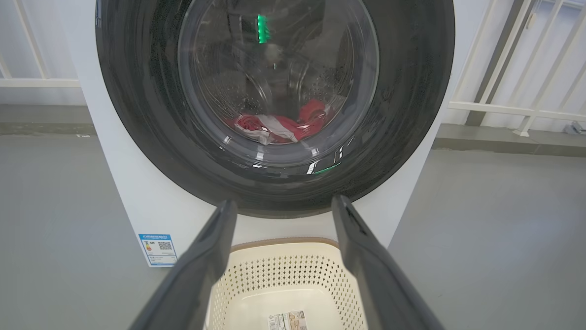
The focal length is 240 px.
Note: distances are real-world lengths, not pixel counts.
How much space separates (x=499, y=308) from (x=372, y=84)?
60.4cm

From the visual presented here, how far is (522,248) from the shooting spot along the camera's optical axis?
703 millimetres

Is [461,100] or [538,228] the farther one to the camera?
[461,100]

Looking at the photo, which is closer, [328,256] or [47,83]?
[328,256]

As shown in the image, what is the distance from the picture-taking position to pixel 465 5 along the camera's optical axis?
1.049 feet

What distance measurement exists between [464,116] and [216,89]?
4.875ft

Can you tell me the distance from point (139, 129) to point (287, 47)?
0.25m

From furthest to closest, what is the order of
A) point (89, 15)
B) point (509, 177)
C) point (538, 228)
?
point (509, 177), point (538, 228), point (89, 15)

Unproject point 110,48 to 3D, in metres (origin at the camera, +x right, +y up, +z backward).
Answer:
(-0.224, 0.143, -0.282)

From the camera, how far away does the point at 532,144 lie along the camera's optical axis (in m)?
1.21

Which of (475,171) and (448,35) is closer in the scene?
(448,35)

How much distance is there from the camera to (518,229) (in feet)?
2.54

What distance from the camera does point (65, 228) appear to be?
0.63 m

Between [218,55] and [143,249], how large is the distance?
0.43m

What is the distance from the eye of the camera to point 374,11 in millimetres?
300

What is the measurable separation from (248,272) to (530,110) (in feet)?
5.20

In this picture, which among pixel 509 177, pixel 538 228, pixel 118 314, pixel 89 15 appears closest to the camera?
pixel 89 15

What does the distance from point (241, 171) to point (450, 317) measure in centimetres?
55.1

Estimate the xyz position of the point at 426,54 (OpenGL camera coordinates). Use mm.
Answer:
(177, 147, -314)

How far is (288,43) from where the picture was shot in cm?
37.0

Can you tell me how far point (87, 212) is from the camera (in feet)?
2.23

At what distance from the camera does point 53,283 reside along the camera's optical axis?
501 mm

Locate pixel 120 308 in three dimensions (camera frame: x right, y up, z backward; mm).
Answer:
(-353, -294, -478)
